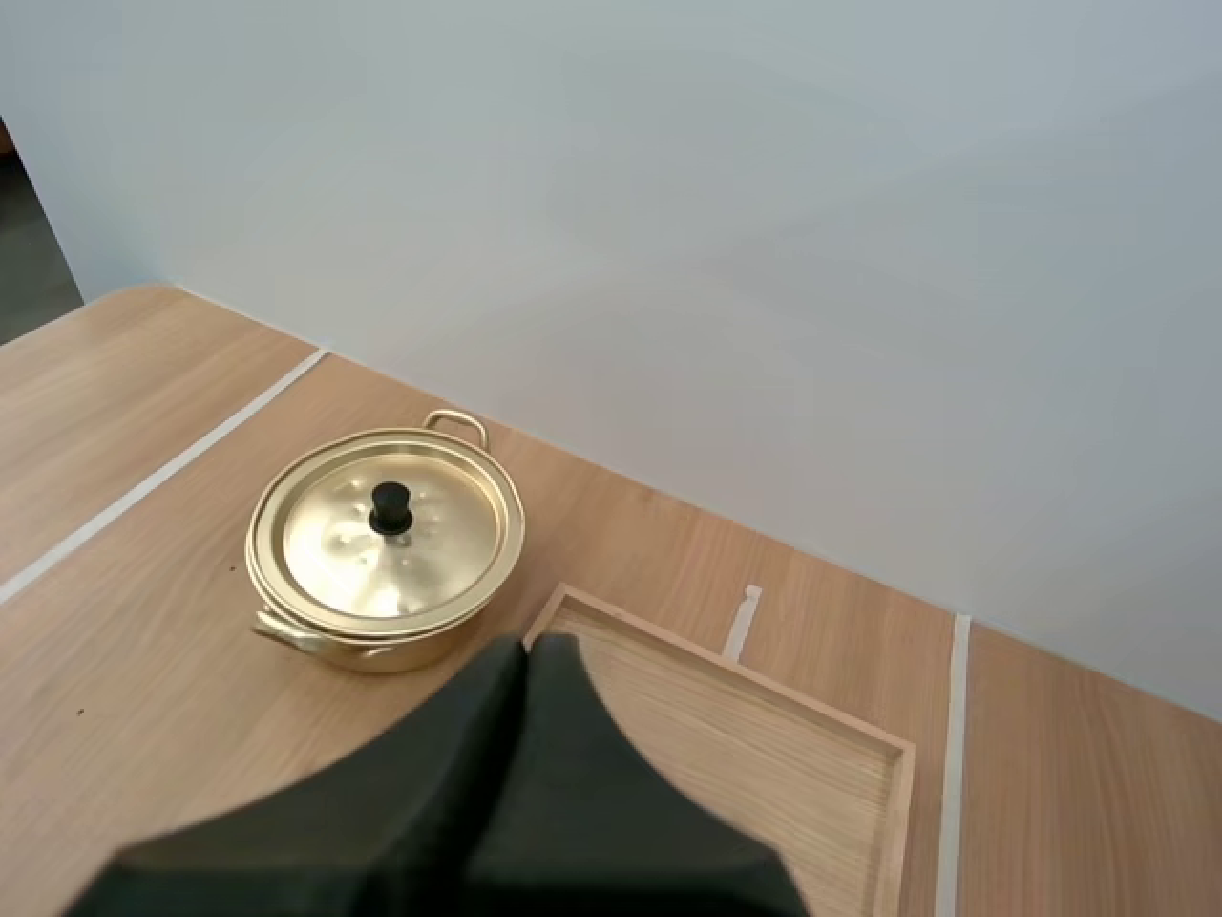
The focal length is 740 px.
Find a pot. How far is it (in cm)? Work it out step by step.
Pixel: (388, 554)
Edge pixels: (254, 586), (523, 515)
Apparent size = sqrt((523 - 254)**2 + (586 - 515)**2) = 278 px
Physical size ~ 16.6 cm
Depth = focal length * physical size / apparent size = 740 * 16.6 / 278 = 44.2 cm
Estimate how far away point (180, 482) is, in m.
0.560
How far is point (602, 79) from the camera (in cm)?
44.5
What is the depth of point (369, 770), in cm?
7.0
